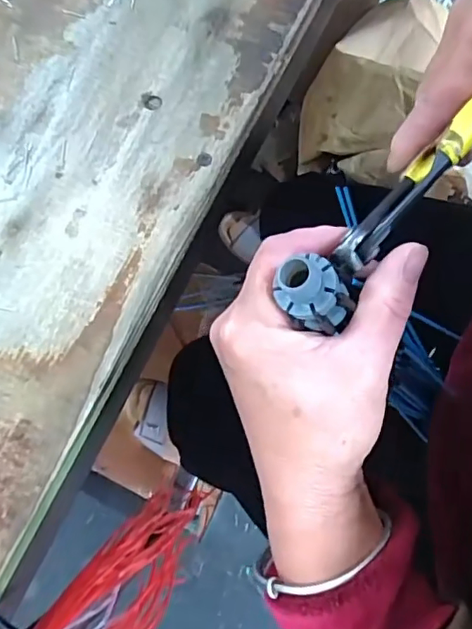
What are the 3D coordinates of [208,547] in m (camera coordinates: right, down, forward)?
(-0.042, 0.417, 1.073)

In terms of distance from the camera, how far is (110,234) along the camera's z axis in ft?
1.013

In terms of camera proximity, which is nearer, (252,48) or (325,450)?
(325,450)

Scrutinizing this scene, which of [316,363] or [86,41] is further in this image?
[86,41]

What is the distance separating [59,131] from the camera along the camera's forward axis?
0.326 metres

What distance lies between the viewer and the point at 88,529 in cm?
86.1

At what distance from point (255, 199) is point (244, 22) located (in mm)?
781

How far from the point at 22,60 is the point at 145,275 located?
0.163 m

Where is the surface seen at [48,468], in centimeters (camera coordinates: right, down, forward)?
(-9.0, 7.3, 29.1)

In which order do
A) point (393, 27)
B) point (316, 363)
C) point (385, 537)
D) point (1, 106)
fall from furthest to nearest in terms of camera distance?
point (393, 27) → point (1, 106) → point (385, 537) → point (316, 363)

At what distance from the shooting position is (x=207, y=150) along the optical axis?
0.309m

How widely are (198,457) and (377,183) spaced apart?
0.383 meters

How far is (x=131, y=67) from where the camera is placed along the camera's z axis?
0.326 metres

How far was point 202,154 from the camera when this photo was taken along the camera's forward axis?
30.9cm

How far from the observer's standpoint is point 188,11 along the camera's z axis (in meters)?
0.326

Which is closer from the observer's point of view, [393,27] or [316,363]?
[316,363]

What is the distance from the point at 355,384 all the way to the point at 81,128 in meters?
0.228

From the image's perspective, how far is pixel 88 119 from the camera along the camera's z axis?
12.76 inches

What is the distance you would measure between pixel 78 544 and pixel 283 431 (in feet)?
2.406

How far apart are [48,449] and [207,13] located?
0.872 ft

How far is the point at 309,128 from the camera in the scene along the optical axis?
2.284 ft

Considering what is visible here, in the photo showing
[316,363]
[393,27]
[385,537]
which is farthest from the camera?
[393,27]

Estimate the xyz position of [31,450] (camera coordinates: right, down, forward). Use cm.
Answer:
(-9.9, 6.4, 29.4)
